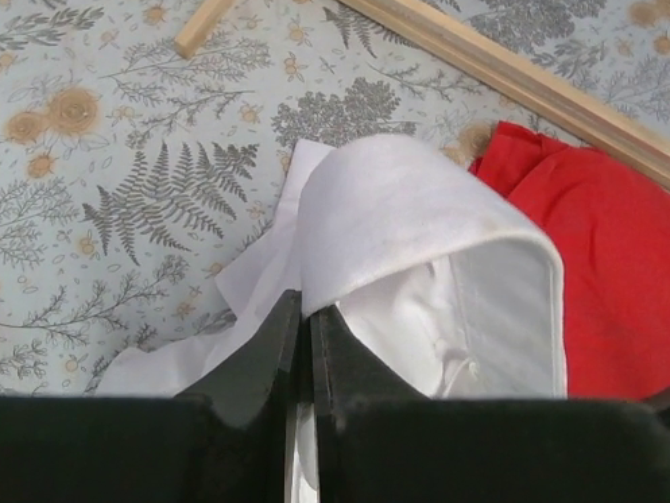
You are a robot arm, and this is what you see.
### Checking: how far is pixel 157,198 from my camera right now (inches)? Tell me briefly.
Depth: 17.3 in.

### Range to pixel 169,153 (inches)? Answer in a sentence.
It's 17.6 in away.

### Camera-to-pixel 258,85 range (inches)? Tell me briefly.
18.6 in from the camera.

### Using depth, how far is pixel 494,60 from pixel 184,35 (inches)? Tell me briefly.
10.8 in

